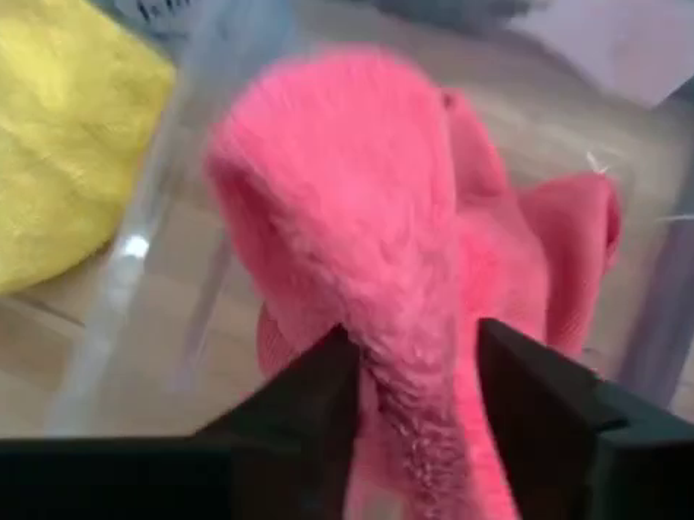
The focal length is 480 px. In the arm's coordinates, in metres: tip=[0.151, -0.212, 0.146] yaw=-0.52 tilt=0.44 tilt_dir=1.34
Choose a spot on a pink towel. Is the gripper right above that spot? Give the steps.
Pink towel: pixel (386, 272)
Where the gripper would land: (424, 339)
Gap right in the picture ≈ -0.007 m
Gap up in the picture ≈ 0.014 m
Picture right, in the arm's axes = (cos(yaw), sin(yaw)) = (cos(-0.52), sin(-0.52)) = (0.868, -0.497)
Picture up, in the arm's axes = (-sin(yaw), cos(yaw)) = (0.497, 0.868)
Move = gap right × picture right + gap up × picture up = -0.007 × (0.868, -0.497) + 0.014 × (0.497, 0.868) = (0.001, 0.016) m
Target = tip + move = (0.151, -0.212) + (0.001, 0.016) = (0.152, -0.196) m
Length of the move = √(0.001² + 0.016²) = 0.016 m
Lined up (within 0.02 m)? 0.016 < 0.02, so yes
